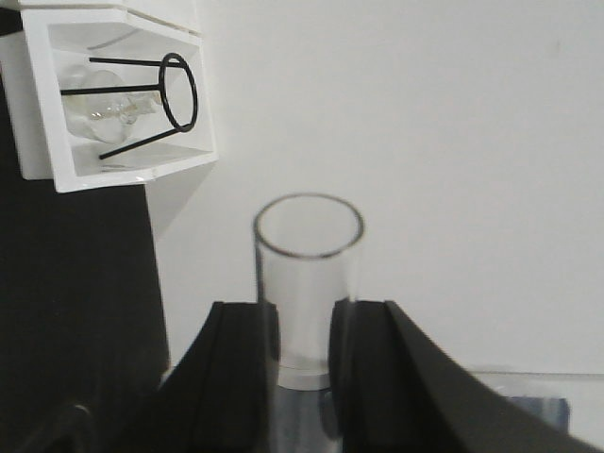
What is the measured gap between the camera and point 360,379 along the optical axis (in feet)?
0.284

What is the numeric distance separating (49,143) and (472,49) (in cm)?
45.8

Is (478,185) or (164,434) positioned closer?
(164,434)

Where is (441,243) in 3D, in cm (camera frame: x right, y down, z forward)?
(19.1, 4.4, 63.6)

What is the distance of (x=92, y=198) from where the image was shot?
21.56 inches

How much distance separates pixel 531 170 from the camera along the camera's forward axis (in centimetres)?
59.6

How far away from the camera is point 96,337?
0.553 m

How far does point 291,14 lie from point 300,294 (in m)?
0.558

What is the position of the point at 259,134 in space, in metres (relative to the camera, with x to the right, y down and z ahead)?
(-0.057, -0.104, 0.636)

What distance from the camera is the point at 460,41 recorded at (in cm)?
54.8

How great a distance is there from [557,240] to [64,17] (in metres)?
0.607

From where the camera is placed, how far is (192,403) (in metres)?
0.078

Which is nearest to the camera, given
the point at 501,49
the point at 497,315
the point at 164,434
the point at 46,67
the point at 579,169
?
the point at 164,434

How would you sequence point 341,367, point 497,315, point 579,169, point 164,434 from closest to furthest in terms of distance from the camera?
point 164,434 → point 341,367 → point 579,169 → point 497,315

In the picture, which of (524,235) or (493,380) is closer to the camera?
(524,235)

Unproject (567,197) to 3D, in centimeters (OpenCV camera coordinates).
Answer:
(33.7, -1.7, 59.5)

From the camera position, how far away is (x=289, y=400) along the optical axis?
104 mm

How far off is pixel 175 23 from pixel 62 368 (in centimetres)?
40.3

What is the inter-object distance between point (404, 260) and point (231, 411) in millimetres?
594

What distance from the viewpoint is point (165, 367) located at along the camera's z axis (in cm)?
72.3

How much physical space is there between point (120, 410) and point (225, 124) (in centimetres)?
39.7

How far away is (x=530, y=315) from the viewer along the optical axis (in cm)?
63.9
